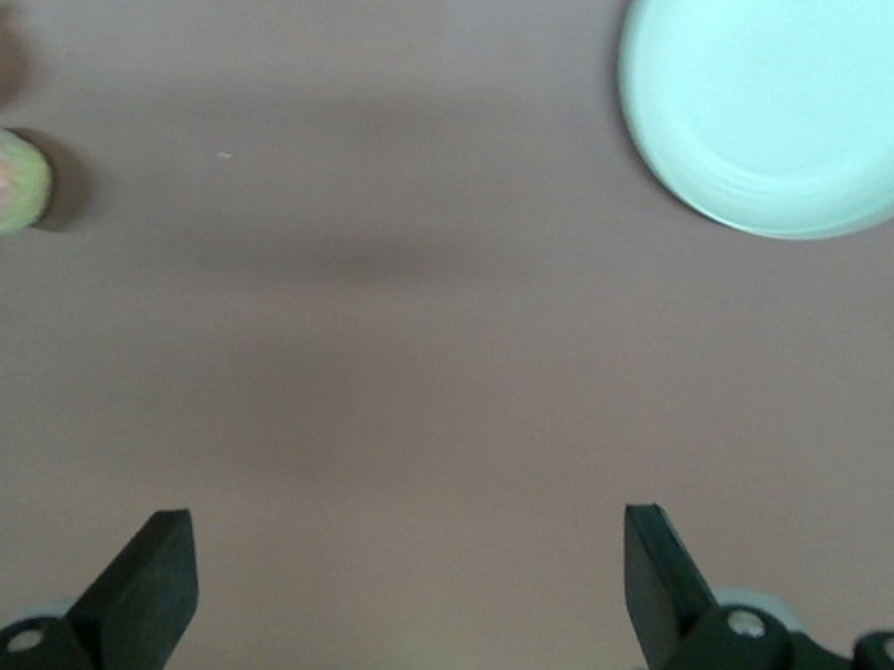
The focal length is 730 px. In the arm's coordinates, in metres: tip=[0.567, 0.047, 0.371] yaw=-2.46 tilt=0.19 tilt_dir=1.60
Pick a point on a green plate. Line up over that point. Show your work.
Green plate: pixel (819, 36)
Where the gripper would land: (496, 203)
Offset right in the image ~ 0.208 m
Offset up in the image ~ 0.113 m
Image right, in the arm's axes = (cos(yaw), sin(yaw)) = (cos(-2.46), sin(-2.46)) = (-0.777, -0.630)
Image up, in the arm's axes = (-sin(yaw), cos(yaw)) = (0.630, -0.777)
Move = offset right * image right + offset up * image up = 0.208 * (-0.777, -0.630) + 0.113 * (0.630, -0.777) = (-0.090, -0.219) m
Target = tip + move = (0.567, 0.047) + (-0.090, -0.219) = (0.477, -0.172) m
Length of the move = sqrt((-0.090)**2 + (-0.219)**2) = 0.237 m
Already lined up (within 0.02 m)? 0.237 >= 0.02, so no
